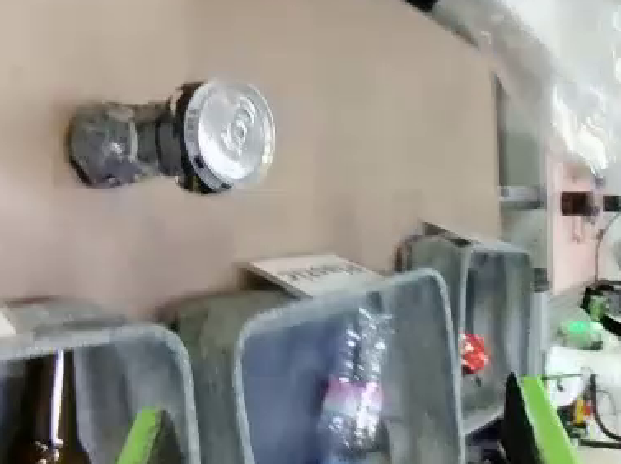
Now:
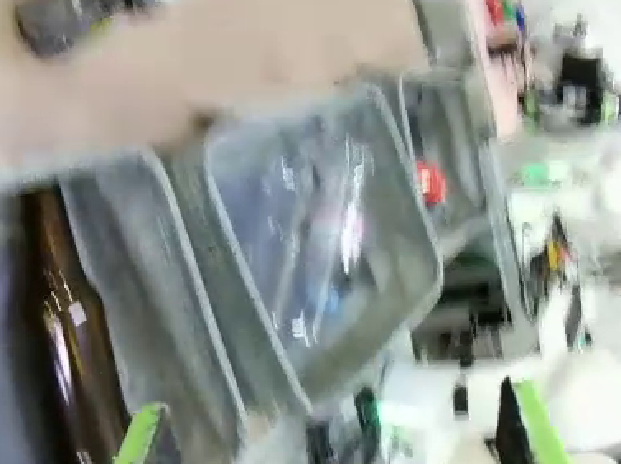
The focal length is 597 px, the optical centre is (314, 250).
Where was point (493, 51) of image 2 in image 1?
[565, 204]
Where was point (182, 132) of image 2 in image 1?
[227, 284]
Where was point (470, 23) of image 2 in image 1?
[552, 169]
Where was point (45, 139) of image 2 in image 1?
[73, 274]
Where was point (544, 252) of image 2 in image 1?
[571, 405]
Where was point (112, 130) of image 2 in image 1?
[149, 273]
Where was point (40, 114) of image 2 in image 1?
[73, 246]
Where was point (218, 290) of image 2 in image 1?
out of view
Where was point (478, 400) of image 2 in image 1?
out of view
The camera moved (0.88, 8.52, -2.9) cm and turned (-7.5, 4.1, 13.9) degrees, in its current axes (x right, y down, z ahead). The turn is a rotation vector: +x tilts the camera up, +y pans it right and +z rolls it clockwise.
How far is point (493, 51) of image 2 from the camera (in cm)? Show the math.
Same point in image 1: (565, 204)
Lens distortion: too large to triangulate
Depth ≈ 185.0 cm
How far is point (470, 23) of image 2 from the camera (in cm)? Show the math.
Same point in image 1: (552, 169)
Lens distortion: too large to triangulate
Depth ≈ 169.8 cm
